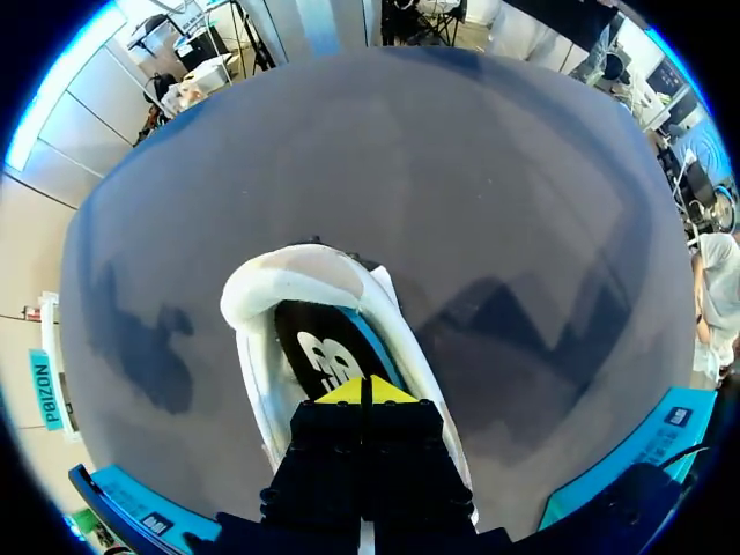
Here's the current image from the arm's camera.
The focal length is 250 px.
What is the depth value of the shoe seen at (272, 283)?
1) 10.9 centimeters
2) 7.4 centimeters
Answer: 2) 7.4 centimeters
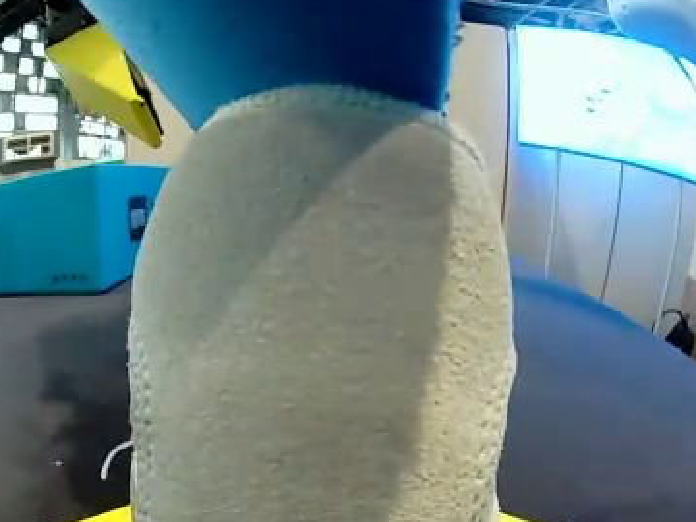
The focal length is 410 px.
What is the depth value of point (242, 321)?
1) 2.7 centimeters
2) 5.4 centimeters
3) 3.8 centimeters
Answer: 2) 5.4 centimeters
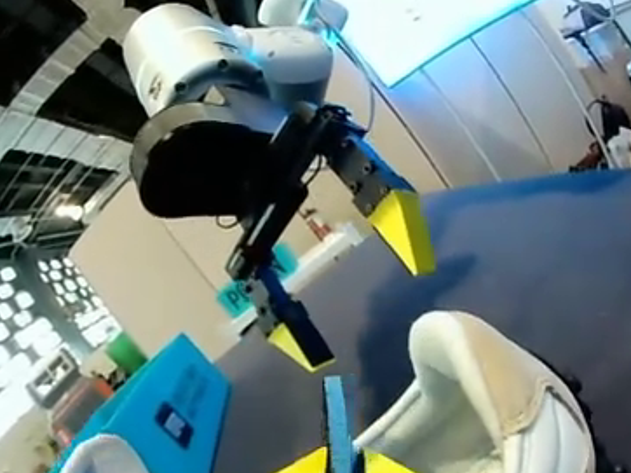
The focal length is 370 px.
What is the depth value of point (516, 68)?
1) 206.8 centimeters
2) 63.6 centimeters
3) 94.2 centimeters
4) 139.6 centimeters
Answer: 1) 206.8 centimeters
